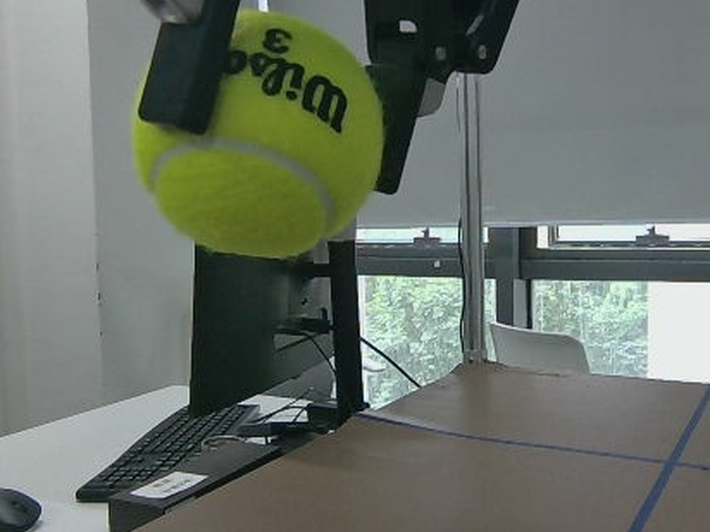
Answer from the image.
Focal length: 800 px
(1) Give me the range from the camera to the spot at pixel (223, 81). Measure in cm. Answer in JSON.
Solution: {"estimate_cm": 19.8}
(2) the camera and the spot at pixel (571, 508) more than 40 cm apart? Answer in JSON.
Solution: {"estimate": true}
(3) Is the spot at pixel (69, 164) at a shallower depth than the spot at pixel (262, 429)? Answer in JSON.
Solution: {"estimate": false}
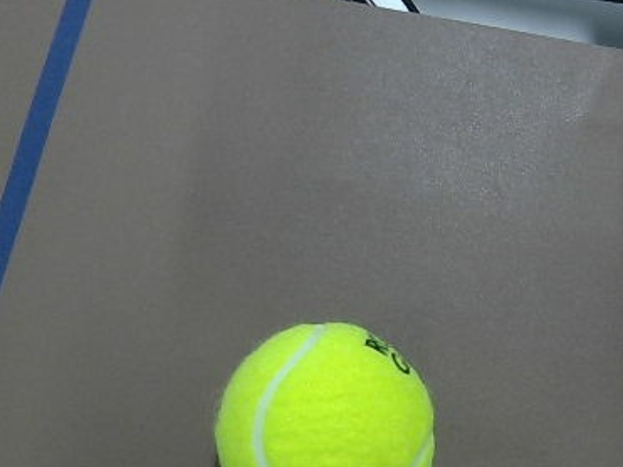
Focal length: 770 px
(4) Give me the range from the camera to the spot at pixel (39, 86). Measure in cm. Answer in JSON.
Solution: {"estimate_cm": 31.7}
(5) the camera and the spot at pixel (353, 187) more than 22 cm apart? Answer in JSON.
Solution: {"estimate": true}
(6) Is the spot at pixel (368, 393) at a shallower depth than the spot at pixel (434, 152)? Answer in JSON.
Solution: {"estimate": true}
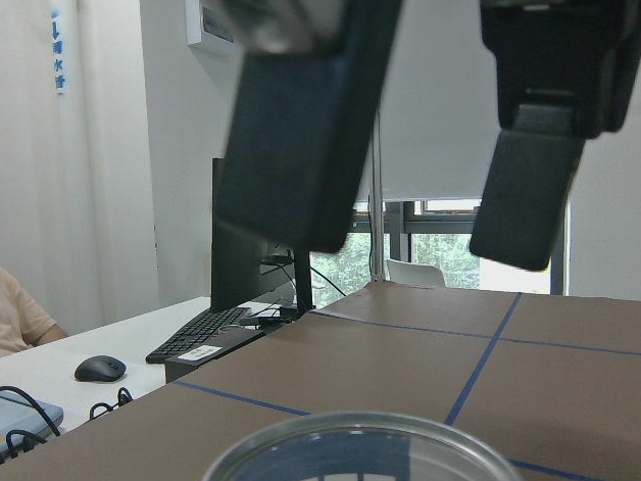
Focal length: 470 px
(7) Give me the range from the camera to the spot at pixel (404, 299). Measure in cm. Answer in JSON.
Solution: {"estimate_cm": 116.2}
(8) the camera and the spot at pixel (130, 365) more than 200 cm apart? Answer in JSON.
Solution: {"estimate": false}
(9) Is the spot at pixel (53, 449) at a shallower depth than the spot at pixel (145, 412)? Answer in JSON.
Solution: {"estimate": true}
